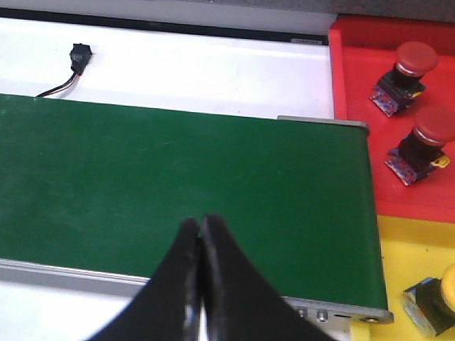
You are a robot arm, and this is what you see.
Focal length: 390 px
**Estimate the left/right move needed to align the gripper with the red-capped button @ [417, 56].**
19.8 centimeters right

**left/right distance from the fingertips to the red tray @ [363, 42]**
19.1 centimeters right

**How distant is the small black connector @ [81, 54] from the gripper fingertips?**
around 40.5 centimeters

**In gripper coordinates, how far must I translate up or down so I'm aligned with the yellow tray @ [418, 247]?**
13.7 centimeters down

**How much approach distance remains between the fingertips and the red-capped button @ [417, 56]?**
around 27.4 centimeters

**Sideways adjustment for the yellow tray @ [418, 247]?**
18.8 centimeters right

